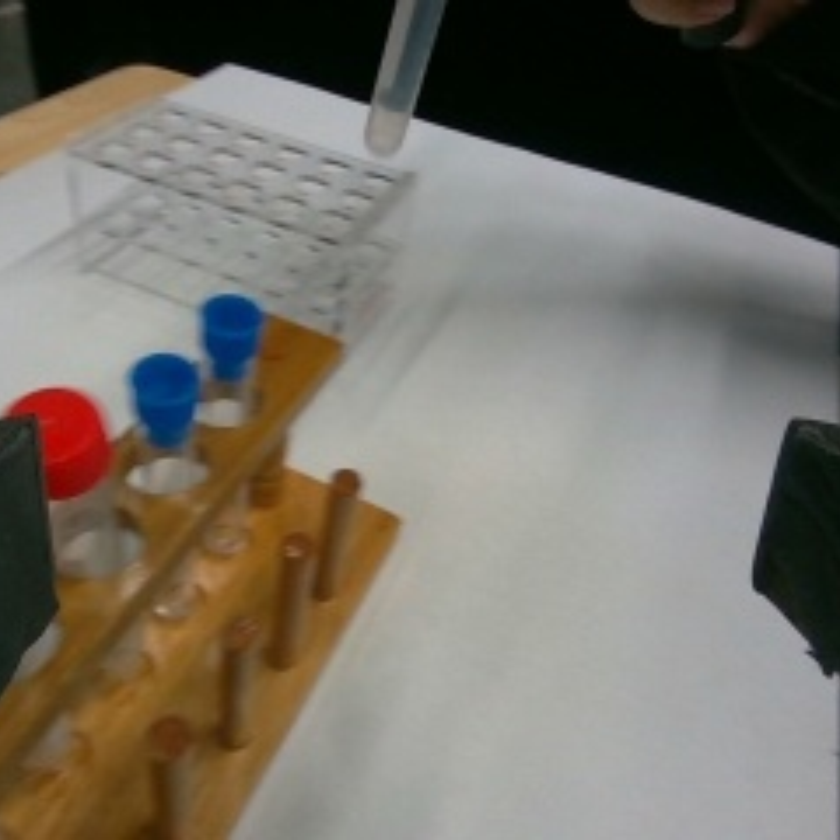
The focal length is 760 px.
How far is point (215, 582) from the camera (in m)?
0.260
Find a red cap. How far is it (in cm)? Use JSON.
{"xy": [71, 418], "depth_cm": 14.6}
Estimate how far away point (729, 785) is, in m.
0.242
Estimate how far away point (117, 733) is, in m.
0.220
